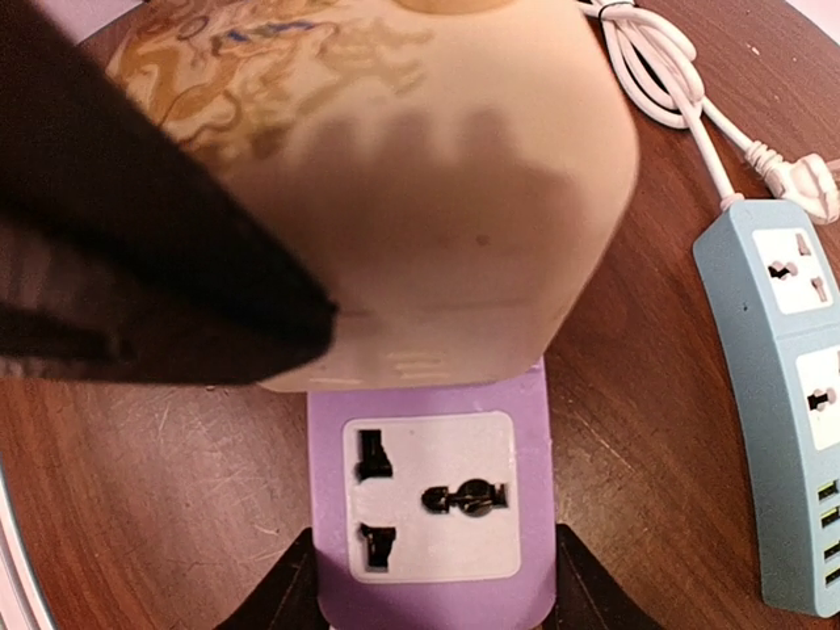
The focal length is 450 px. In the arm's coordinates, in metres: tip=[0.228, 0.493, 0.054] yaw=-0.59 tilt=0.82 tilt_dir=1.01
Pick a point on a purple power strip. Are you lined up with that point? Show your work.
Purple power strip: at (515, 603)
Going straight down, the gripper lands at: (433, 550)
Gap right in the picture ~ 0.016 m
Gap up in the picture ~ -0.010 m
Picture right, in the arm's axes = (cos(yaw), sin(yaw)) = (cos(-0.59), sin(-0.59)) = (0.831, -0.556)
Picture up, in the arm's axes = (-sin(yaw), cos(yaw)) = (0.556, 0.831)
Move = gap right * picture right + gap up * picture up = 0.016 * (0.831, -0.556) + (-0.010) * (0.556, 0.831) = (0.008, -0.017) m
Target = tip + move = (0.228, 0.493) + (0.008, -0.017) = (0.236, 0.476) m
Distance to move = sqrt(0.008**2 + (-0.017)**2) = 0.019 m
Lined up (within 0.02 m)? 0.019 < 0.02, so yes
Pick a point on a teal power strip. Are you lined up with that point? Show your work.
Teal power strip: at (763, 263)
Going straight down, the gripper lands at: (433, 550)
Gap right in the picture ~ 0.121 m
Gap up in the picture ~ 0.078 m
Picture right, in the arm's axes = (cos(yaw), sin(yaw)) = (cos(-0.59), sin(-0.59)) = (0.831, -0.556)
Picture up, in the arm's axes = (-sin(yaw), cos(yaw)) = (0.556, 0.831)
Move = gap right * picture right + gap up * picture up = 0.121 * (0.831, -0.556) + 0.078 * (0.556, 0.831) = (0.144, -0.002) m
Target = tip + move = (0.228, 0.493) + (0.144, -0.002) = (0.372, 0.491) m
Distance to move = sqrt(0.144**2 + (-0.002)**2) = 0.144 m
Lined up (within 0.02 m)? 0.144 >= 0.02, so no
